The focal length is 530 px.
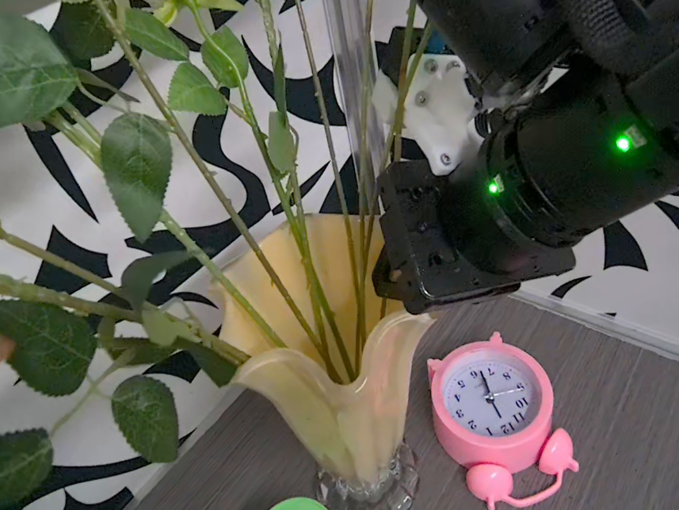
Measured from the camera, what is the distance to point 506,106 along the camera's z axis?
0.218 meters

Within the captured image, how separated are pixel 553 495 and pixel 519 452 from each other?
0.044 metres

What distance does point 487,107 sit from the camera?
201mm

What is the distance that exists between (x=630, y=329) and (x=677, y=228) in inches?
5.30

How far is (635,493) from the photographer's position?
42.9 cm

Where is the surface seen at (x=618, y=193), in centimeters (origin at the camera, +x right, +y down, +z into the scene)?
(9.6, -2.0, 18.1)

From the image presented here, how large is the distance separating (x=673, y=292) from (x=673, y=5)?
0.468 meters

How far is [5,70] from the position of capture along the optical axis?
18.9 cm

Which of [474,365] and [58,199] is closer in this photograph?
[58,199]

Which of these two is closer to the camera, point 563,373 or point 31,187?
point 31,187

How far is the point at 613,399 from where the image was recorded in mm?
491

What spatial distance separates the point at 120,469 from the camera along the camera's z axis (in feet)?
1.665

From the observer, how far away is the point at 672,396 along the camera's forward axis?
482 mm

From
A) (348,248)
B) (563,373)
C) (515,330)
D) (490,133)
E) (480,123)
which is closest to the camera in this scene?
(490,133)

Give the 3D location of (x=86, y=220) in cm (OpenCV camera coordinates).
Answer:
(-20.0, -2.6, 42.3)

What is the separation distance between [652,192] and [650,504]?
350mm

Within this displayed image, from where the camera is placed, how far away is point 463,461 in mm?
457

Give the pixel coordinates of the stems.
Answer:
(399, 113)
